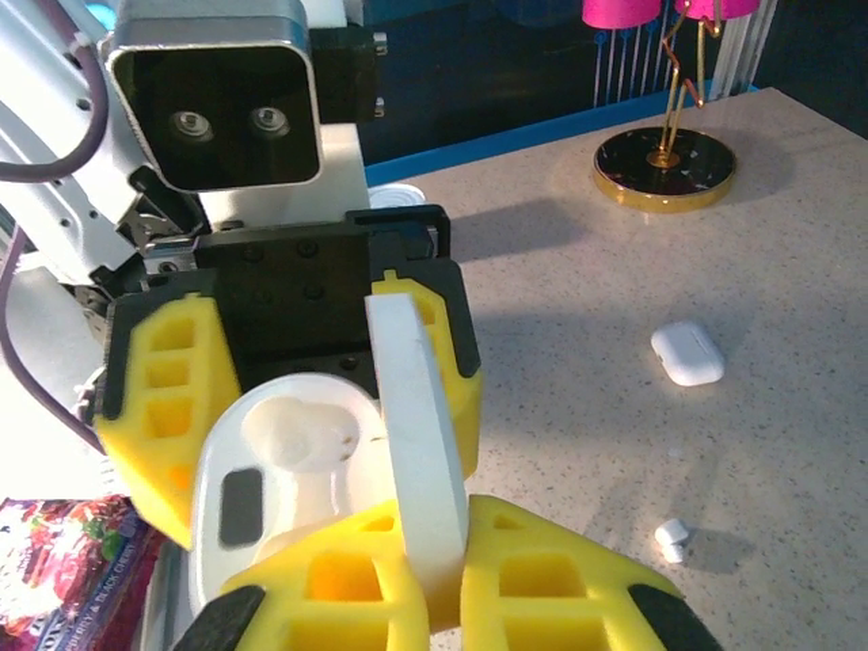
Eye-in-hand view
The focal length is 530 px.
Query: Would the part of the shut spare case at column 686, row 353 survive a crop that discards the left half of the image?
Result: Yes.
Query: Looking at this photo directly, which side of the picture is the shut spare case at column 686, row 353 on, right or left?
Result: Right.
